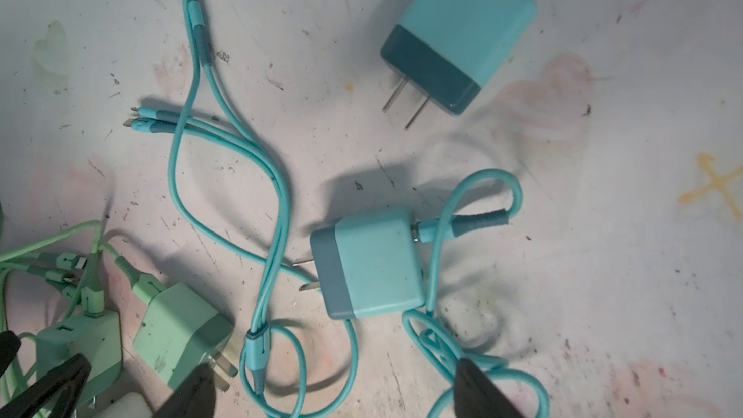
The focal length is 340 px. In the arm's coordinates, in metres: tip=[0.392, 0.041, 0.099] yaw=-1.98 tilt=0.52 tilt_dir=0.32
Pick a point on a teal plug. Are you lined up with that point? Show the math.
Teal plug: at (377, 264)
Where the gripper would land: (373, 294)
Offset right in the picture: about 0.001 m
Offset up in the picture: about 0.012 m
Picture right, in the arm's axes = (cos(yaw), sin(yaw)) = (cos(-1.98), sin(-1.98)) = (-0.398, -0.917)
Picture up, in the arm's axes = (-sin(yaw), cos(yaw)) = (0.917, -0.398)
Move = offset right * picture right + offset up * picture up = 0.001 * (-0.398, -0.917) + 0.012 * (0.917, -0.398) = (0.011, -0.006) m
New position = tip + move = (0.392, 0.041) + (0.011, -0.006) = (0.403, 0.035) m
Distance to move = sqrt(0.011^2 + (-0.006)^2) = 0.013 m
Lined up (within 0.02 m)? 0.013 < 0.02, so yes
